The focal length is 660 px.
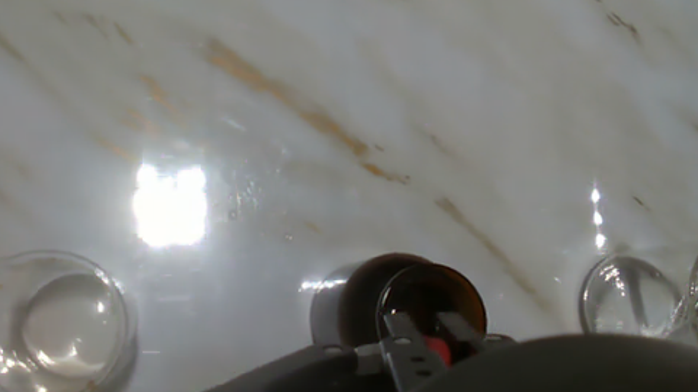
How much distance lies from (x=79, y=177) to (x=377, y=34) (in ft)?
0.587

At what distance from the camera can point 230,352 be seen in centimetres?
32.7

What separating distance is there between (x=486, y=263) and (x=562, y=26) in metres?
0.152

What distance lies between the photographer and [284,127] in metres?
0.351

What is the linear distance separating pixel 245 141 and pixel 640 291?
23.9 centimetres

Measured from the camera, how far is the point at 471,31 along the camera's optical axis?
0.387m

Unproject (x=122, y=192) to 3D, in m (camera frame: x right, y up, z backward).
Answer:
(-0.114, 0.002, -0.326)

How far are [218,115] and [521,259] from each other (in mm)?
184

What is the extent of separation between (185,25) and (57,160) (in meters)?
0.097

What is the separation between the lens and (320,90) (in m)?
0.359

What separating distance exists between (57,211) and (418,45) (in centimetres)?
21.4

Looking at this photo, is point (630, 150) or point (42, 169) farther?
point (630, 150)

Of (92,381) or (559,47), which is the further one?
(559,47)

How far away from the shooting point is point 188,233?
13.03 inches

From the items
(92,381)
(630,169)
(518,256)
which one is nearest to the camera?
(92,381)

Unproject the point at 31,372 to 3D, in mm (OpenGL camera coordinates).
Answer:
(-148, -82, -302)

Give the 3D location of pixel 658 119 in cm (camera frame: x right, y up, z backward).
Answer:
(18.6, 4.6, -40.7)

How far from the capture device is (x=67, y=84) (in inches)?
12.89

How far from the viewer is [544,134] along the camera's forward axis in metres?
0.388

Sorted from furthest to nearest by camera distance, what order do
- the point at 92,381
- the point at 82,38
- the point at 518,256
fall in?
the point at 518,256, the point at 82,38, the point at 92,381

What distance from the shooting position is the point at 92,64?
1.089 feet

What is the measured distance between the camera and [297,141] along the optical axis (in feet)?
1.154

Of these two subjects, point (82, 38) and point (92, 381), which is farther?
point (82, 38)
